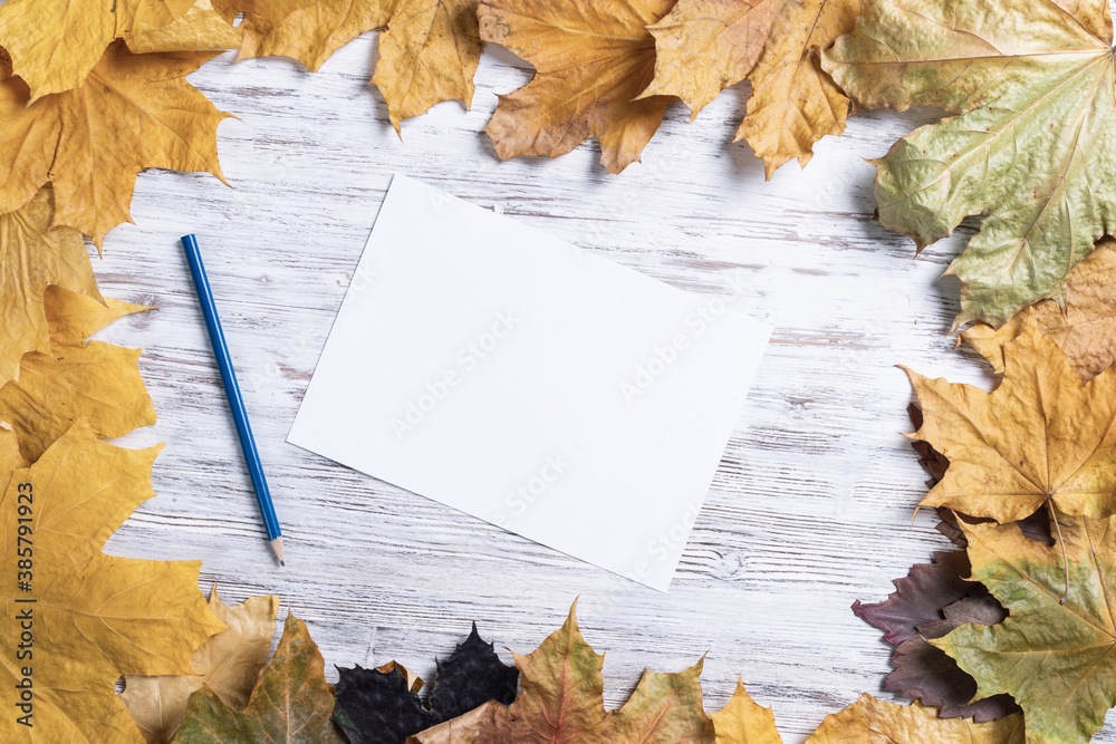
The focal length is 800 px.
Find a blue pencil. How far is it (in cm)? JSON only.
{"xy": [233, 394], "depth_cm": 40.7}
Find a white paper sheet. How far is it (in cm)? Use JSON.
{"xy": [528, 383], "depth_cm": 42.0}
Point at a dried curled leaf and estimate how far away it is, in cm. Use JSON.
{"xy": [935, 618], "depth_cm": 42.2}
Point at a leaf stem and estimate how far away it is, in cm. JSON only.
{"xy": [1062, 547], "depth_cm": 40.3}
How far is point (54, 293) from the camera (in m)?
0.396
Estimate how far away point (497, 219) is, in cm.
42.0
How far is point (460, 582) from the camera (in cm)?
41.9
